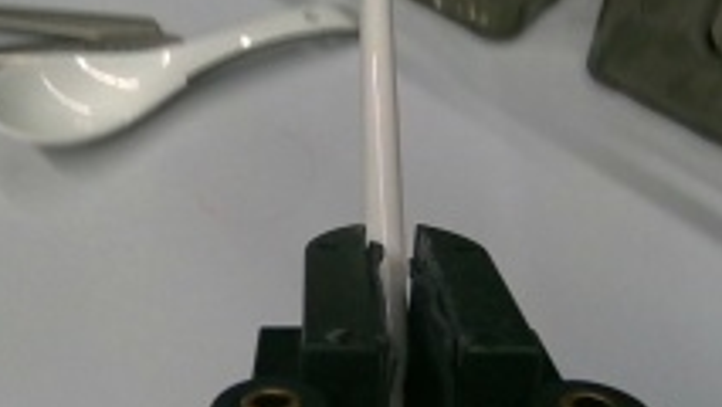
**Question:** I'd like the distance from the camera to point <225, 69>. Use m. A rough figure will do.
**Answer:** The depth is 0.27 meters.

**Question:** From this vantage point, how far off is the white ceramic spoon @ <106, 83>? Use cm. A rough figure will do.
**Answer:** Close to 26 centimeters.

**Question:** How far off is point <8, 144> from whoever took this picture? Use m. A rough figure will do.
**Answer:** It's roughly 0.25 meters from the lens.

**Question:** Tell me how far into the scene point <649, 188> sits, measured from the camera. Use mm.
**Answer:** Looks like 224 millimeters.

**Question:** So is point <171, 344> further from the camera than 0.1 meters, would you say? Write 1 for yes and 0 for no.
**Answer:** 1

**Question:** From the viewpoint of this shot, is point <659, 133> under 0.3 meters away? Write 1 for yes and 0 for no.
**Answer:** 1

